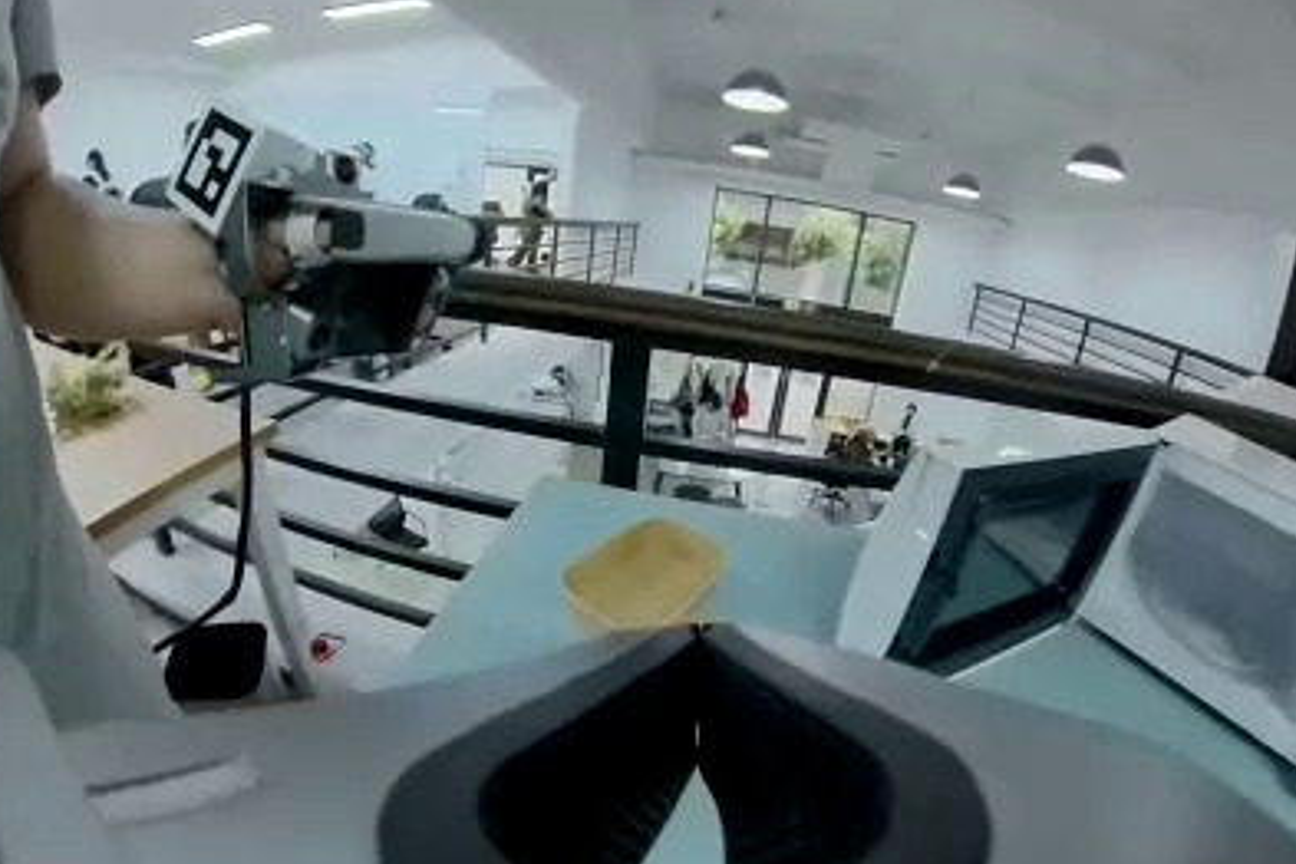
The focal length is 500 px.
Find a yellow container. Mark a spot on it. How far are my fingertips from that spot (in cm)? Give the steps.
Where the fingertips would meet: at (671, 618), depth ~ 10.7 cm
Yellow container: at (648, 578), depth ~ 53.7 cm
Forward = object depth - fingertip depth = 53.7 - 10.7 = 43.0 cm
Right of the fingertips ~ -5.4 cm
Down from the fingertips ~ 16.6 cm
Total distance = sqrt(forward**2 + right**2 + down**2) = sqrt(43.0**2 + (-5.4)**2 + 16.6**2) = 46.4 cm
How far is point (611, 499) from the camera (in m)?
0.670
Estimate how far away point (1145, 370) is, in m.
4.144
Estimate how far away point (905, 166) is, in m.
6.653
